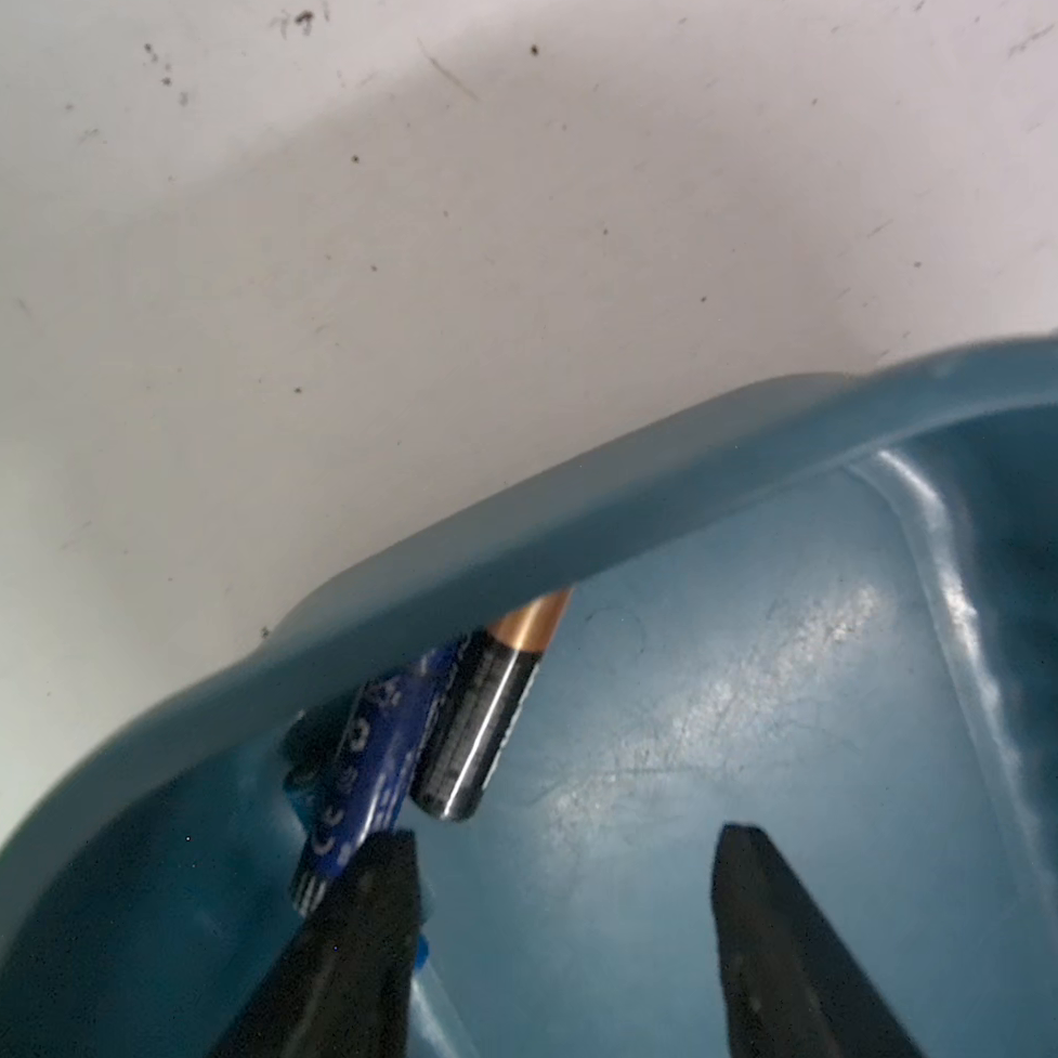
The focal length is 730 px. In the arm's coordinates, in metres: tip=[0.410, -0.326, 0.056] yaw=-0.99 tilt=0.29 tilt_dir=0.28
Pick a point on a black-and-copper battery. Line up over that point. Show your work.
Black-and-copper battery: pixel (492, 701)
Going straight down, the gripper lands at: (557, 695)
Gap right in the picture ≈ -0.011 m
Gap up in the picture ≈ 0.006 m
Picture right, in the arm's axes = (cos(yaw), sin(yaw)) = (cos(-0.99), sin(-0.99)) = (0.549, -0.836)
Picture up, in the arm's axes = (-sin(yaw), cos(yaw)) = (0.836, 0.549)
Move = gap right × picture right + gap up × picture up = -0.011 × (0.549, -0.836) + 0.006 × (0.836, 0.549) = (-0.001, 0.012) m
Goal = tip + move = (0.410, -0.326) + (-0.001, 0.012) = (0.409, -0.314) m
Length of the move = √((-0.001)² + 0.012²) = 0.012 m
Already lined up (within 0.02 m)? 0.012 < 0.02, so yes
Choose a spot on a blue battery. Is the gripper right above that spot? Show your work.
Blue battery: pixel (366, 769)
Going straight down, the gripper lands at: (557, 695)
Gap right in the picture ≈ -0.032 m
Gap up in the picture ≈ -0.003 m
Picture right, in the arm's axes = (cos(yaw), sin(yaw)) = (cos(-0.99), sin(-0.99)) = (0.549, -0.836)
Picture up, in the arm's axes = (-sin(yaw), cos(yaw)) = (0.836, 0.549)
Move = gap right × picture right + gap up × picture up = -0.032 × (0.549, -0.836) + (-0.003) × (0.836, 0.549) = (-0.020, 0.025) m
Goal = tip + move = (0.410, -0.326) + (-0.020, 0.025) = (0.390, -0.301) m
Length of the move = √((-0.020)² + 0.025²) = 0.032 m
Lined up (within 0.02 m)? 0.032 ≥ 0.02, so no
